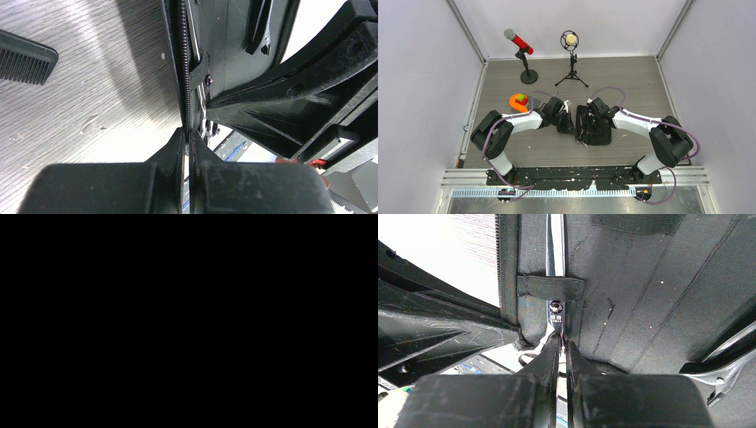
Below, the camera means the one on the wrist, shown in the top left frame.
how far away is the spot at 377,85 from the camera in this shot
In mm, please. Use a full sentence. The z-distance from the camera to the spot at 377,85 is 87 mm.
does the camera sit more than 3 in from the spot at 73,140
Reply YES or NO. YES.
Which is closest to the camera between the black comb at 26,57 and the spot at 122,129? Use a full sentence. Comparing the black comb at 26,57 and the spot at 122,129, the smaller distance from the camera belongs to the black comb at 26,57.
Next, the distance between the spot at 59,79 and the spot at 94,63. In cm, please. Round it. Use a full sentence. The direct distance between the spot at 59,79 and the spot at 94,63 works out to 2 cm.
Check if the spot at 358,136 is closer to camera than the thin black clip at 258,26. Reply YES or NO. YES.
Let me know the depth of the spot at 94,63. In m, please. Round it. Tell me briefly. The spot at 94,63 is at a depth of 0.12 m.
